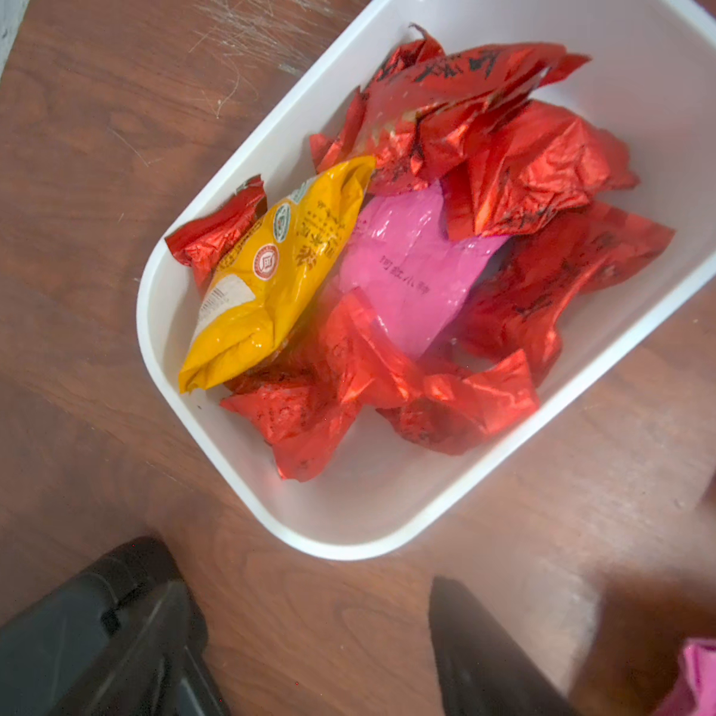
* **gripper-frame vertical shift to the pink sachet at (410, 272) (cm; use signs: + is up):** +4.1
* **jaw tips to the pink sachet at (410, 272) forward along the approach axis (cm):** 12.3
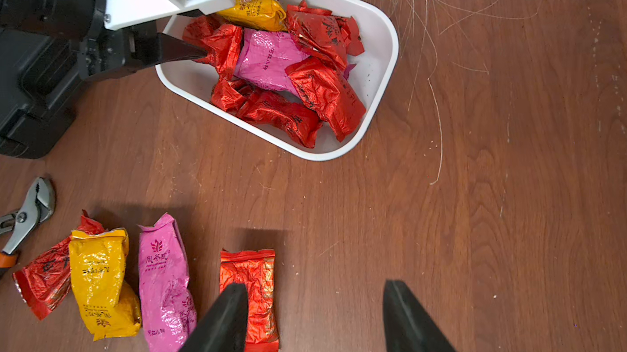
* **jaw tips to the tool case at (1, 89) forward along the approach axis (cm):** 25.1
